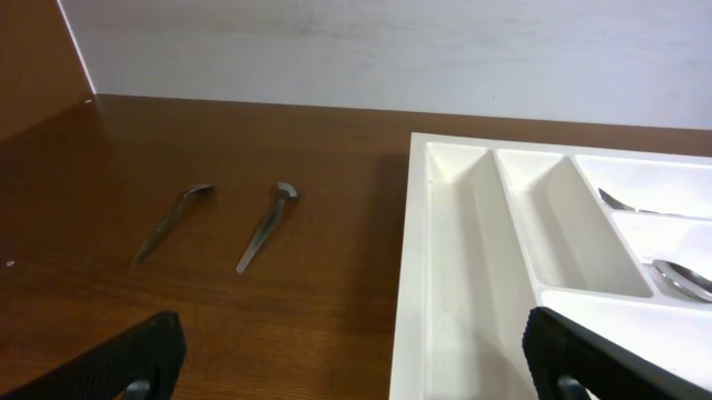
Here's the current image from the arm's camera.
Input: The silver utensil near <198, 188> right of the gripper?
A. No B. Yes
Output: A.
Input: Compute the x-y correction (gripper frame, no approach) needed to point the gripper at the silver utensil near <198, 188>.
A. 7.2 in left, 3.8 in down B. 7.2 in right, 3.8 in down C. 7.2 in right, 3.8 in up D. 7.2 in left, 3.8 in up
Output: A.
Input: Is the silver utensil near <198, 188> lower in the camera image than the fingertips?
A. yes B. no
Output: B.
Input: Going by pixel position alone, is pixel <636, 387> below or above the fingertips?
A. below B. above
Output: A.
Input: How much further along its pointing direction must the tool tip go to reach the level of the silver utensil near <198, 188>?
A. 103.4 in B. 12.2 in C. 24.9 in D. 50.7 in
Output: B.
